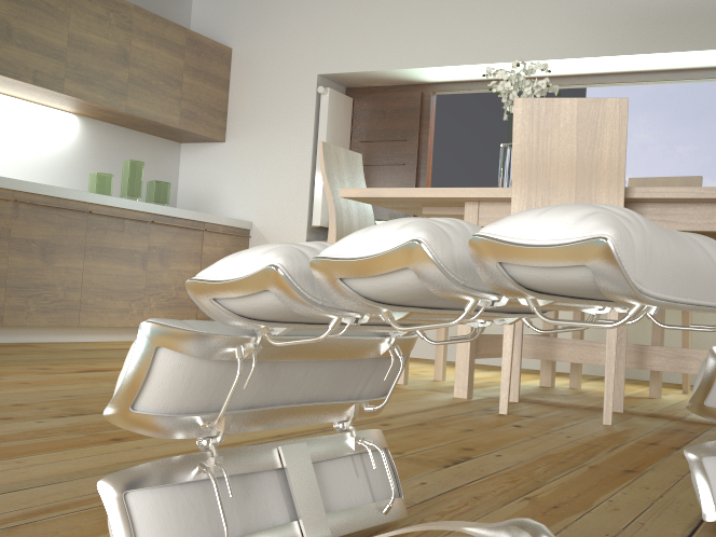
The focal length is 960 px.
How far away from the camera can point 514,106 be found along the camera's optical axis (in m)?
3.08

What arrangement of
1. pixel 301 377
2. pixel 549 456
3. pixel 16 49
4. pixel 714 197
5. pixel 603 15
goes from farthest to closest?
pixel 603 15 → pixel 16 49 → pixel 714 197 → pixel 549 456 → pixel 301 377

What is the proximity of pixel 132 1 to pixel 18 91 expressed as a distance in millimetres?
1334

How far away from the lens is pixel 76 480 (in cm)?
161

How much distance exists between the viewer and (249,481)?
116 centimetres

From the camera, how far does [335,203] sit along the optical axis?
417 cm

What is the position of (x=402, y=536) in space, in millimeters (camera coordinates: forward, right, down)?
(1394, 64, 386)

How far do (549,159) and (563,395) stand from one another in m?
1.23

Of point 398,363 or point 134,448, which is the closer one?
point 398,363

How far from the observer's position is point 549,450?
7.73ft

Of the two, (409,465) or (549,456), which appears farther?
(549,456)

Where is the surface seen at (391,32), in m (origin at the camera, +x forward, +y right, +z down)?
(6.01, 0.21, -1.49)

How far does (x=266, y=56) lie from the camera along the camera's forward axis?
6437 millimetres

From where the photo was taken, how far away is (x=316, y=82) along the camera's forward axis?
6246 millimetres

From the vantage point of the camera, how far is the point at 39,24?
5.00 m

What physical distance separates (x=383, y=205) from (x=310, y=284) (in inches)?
116

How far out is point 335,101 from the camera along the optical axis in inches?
249

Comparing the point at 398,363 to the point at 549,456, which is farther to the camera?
the point at 549,456

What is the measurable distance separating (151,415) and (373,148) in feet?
18.0

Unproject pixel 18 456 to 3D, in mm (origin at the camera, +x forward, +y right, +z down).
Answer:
(1782, -634, 352)

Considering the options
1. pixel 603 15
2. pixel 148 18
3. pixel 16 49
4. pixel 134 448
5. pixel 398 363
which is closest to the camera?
pixel 398 363

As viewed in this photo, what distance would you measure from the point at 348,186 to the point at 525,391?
3.94ft

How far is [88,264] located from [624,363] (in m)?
2.92
